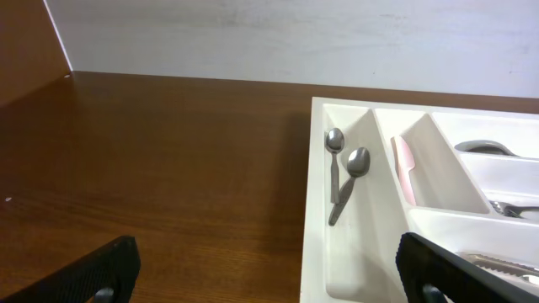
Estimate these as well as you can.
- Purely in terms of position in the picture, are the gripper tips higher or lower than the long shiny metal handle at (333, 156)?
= Lower.
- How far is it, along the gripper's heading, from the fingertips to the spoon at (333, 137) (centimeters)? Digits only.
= 30.4
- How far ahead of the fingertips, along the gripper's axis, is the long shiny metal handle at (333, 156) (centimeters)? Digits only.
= 28.4
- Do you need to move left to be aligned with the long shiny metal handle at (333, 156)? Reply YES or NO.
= NO.
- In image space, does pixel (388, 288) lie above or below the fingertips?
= Below.
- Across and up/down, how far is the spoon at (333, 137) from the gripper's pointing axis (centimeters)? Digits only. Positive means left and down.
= -9.4, 8.7
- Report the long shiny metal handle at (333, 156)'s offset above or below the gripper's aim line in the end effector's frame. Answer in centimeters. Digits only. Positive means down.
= 10.8
